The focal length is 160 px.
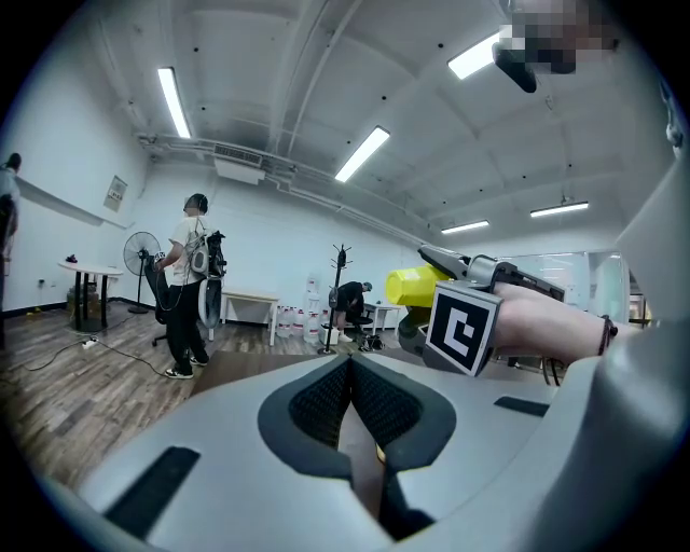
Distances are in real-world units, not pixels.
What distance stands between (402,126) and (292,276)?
11.088 feet

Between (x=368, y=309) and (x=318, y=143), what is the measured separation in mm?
3576

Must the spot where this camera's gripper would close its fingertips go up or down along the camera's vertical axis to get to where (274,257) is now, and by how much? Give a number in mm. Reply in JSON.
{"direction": "up", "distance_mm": 390}

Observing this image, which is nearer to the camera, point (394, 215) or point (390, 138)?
point (390, 138)

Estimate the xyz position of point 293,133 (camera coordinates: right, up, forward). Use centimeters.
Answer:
(-83.7, 225.3, 205.1)

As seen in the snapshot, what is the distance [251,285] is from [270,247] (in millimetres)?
824

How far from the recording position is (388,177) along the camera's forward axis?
3384mm

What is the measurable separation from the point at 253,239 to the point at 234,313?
1480mm

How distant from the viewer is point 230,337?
82.69 inches

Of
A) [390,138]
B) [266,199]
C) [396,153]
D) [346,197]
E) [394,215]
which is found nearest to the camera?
[390,138]

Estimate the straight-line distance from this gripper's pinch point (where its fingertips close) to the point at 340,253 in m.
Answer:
2.445

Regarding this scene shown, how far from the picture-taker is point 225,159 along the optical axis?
6.638 ft

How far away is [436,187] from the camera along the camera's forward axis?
3358mm

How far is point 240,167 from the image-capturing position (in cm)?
220.9

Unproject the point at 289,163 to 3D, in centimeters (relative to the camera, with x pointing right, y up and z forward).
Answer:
(-104.0, 203.2, 255.9)

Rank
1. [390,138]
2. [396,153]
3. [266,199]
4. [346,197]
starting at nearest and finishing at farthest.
[390,138] < [396,153] < [266,199] < [346,197]

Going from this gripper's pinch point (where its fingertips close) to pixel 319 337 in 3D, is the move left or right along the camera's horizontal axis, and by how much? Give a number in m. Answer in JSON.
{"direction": "left", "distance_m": 0.487}

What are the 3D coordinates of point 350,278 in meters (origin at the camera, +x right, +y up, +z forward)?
(0.110, -0.111, 3.826)

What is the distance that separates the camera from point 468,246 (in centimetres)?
419.2

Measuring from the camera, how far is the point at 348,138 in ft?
7.771

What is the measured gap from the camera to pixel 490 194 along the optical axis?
9.214 feet

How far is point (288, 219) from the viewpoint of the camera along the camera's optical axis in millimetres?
3214

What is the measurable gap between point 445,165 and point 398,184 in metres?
1.240

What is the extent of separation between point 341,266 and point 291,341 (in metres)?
1.518

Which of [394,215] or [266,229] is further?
[394,215]

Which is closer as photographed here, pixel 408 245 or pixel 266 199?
pixel 266 199

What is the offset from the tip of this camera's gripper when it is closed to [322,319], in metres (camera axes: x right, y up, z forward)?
(-0.480, -0.871, 3.090)
